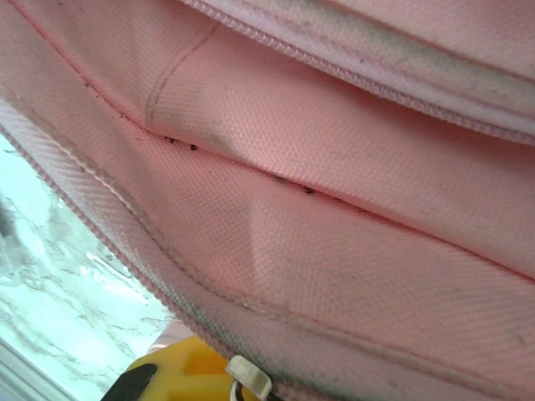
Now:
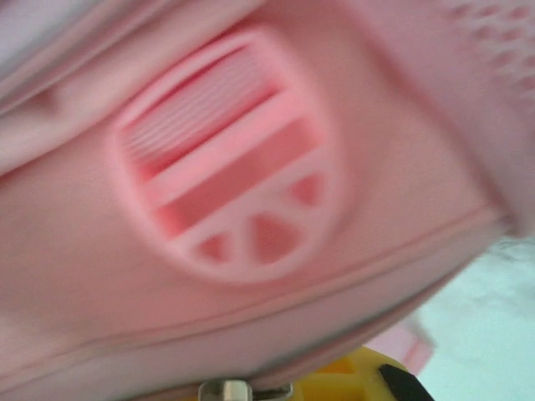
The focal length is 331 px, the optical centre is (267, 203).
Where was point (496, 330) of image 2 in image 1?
out of view
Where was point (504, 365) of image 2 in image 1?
out of view
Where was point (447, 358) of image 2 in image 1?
out of view
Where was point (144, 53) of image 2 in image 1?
out of view
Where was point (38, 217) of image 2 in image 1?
out of view
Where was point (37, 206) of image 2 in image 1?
out of view
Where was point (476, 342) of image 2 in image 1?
out of view
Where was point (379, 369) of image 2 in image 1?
on the gripper
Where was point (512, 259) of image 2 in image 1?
out of view
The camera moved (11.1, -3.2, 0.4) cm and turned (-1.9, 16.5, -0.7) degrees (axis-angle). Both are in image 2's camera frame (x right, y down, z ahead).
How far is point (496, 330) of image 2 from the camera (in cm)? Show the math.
Same point in image 1: out of view, so can't triangulate
Depth by eye ≈ 14.6 cm
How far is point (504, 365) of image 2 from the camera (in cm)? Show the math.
Same point in image 1: out of view, so can't triangulate
Depth by eye ≈ 15.3 cm
